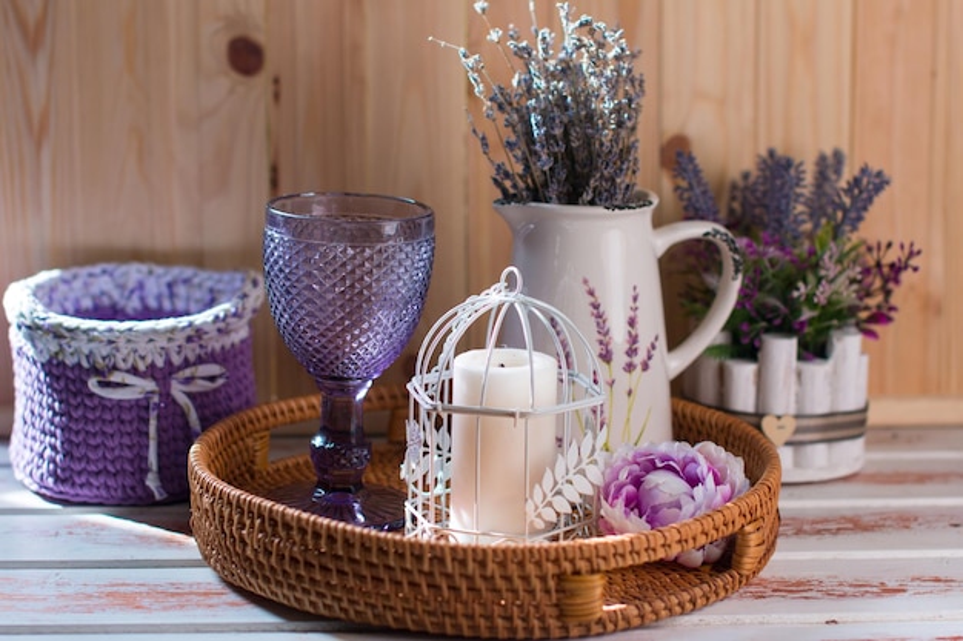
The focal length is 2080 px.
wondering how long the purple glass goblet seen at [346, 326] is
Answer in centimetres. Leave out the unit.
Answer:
16.8
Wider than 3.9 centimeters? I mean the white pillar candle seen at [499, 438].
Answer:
Yes.
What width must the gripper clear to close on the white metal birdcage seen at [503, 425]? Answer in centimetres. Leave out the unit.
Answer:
9.4
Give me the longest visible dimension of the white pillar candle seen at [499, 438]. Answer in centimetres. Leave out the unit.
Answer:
9.4
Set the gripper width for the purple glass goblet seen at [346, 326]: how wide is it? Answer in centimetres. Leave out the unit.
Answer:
7.1
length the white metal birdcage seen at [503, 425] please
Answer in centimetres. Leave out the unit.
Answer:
13.3
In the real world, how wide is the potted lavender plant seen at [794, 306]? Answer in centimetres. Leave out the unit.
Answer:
13.5
